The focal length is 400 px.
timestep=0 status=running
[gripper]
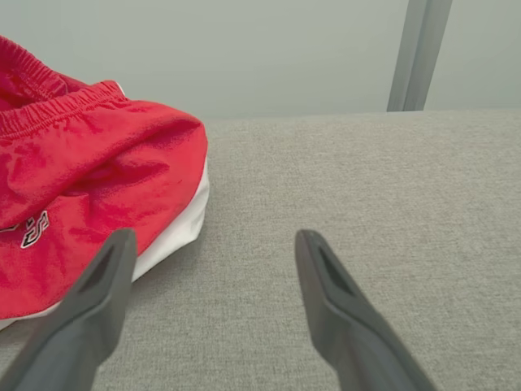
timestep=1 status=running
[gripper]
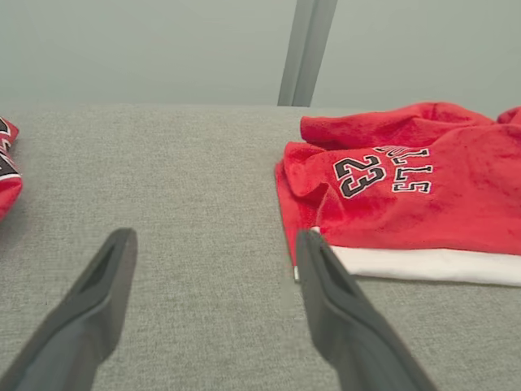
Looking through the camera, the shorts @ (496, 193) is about 29.2 cm away.
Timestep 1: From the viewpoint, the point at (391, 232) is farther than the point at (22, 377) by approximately 19.9 cm.
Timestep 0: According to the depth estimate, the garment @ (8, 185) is 18.8 cm from the camera.
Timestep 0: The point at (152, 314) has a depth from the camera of 20.9 cm.
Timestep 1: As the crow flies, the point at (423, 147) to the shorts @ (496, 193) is 5.9 cm.
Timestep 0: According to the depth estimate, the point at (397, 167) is 33.7 cm from the camera.
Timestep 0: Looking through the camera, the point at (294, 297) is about 22.2 cm away.
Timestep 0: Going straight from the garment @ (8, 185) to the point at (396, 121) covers 37.2 cm.
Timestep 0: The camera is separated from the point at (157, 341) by 19.6 cm.
